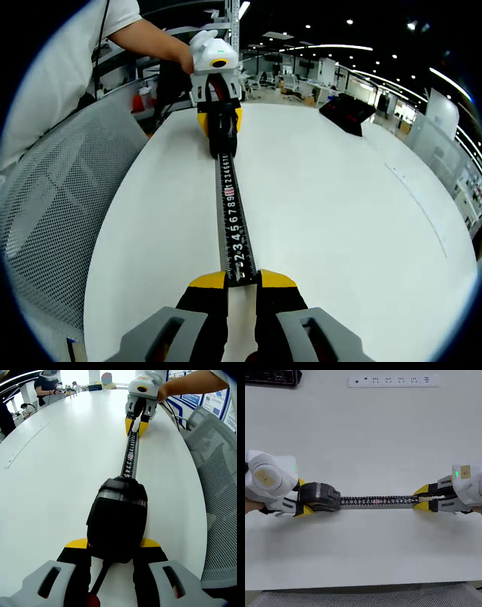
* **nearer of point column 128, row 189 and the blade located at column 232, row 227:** the blade located at column 232, row 227
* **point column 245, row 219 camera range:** 7 in
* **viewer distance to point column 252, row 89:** 172 in
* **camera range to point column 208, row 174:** 9 in
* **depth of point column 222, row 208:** 7 in
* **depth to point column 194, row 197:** 8 in
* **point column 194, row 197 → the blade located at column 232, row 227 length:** 3 in
